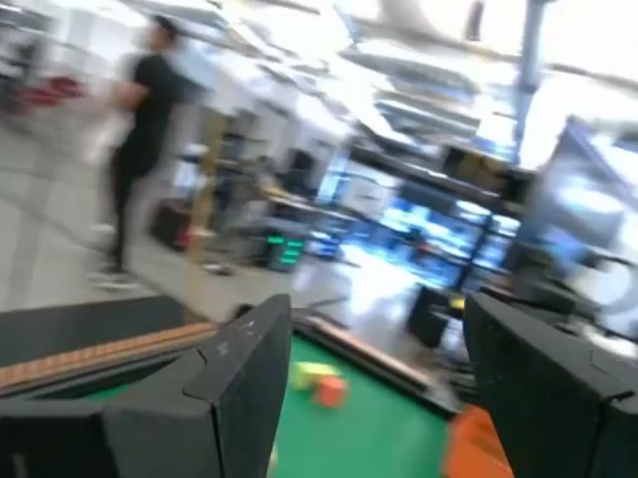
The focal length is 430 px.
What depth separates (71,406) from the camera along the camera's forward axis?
1.39 inches

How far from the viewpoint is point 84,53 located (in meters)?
4.232

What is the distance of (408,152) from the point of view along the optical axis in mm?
4695

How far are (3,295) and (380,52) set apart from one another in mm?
3777

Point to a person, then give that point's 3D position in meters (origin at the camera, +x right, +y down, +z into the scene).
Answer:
(146,133), at (-0.999, -0.614, 2.536)

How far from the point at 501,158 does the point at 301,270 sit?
7.809ft

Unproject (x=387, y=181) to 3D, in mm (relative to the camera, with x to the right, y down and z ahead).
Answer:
(742, -622, 4631)

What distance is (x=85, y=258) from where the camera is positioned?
297.8 cm

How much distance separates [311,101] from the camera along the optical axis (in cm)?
480.9

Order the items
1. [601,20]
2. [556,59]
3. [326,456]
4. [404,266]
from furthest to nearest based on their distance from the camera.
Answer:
[404,266]
[556,59]
[601,20]
[326,456]

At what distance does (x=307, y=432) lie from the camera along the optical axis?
0.504 metres

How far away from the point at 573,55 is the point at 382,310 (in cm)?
269.2

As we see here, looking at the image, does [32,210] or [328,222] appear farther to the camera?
[328,222]

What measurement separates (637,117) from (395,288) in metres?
2.690

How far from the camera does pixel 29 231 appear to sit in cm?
305.2

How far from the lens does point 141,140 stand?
8.331 ft

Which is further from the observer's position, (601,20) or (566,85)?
(566,85)

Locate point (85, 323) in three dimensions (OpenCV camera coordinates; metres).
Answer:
(-1.153, 0.419, 2.155)
